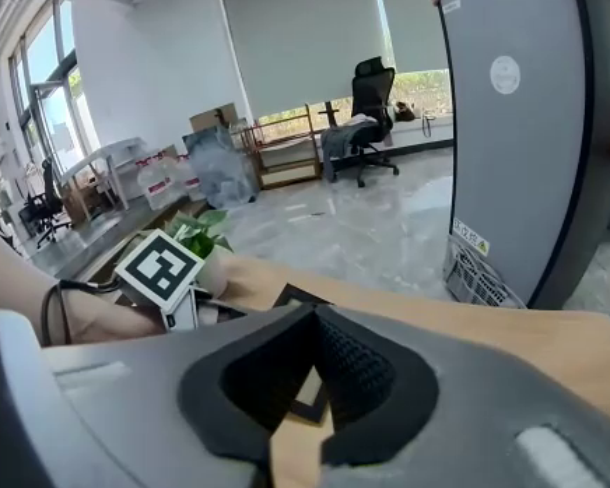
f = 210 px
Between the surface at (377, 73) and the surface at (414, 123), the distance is 0.7 meters.
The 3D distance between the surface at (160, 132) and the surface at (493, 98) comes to 3.0 meters.
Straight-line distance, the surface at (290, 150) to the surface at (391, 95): 1.3 meters.
